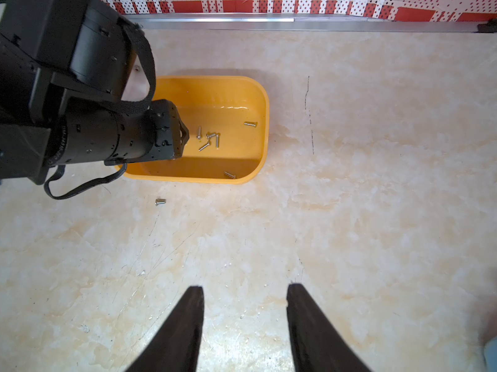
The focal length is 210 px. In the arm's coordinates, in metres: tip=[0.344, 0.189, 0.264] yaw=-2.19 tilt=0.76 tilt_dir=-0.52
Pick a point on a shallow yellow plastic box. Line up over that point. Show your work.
Shallow yellow plastic box: pixel (216, 102)
Going straight down, the gripper lands at: (256, 265)
Offset right in the picture ≈ -0.069 m
Offset up in the picture ≈ 0.265 m
Picture right, in the arm's axes = (cos(yaw), sin(yaw)) = (cos(-2.19), sin(-2.19)) = (-0.580, -0.814)
Picture up, in the arm's axes = (-sin(yaw), cos(yaw)) = (0.814, -0.580)
Move = offset right * picture right + offset up * picture up = -0.069 * (-0.580, -0.814) + 0.265 * (0.814, -0.580) = (0.256, -0.098) m
Target = tip + move = (0.344, 0.189) + (0.256, -0.098) = (0.600, 0.091) m
Distance to move = sqrt(0.256^2 + (-0.098)^2) = 0.274 m
Lined up already (within 0.02 m)? 0.274 >= 0.02, so no
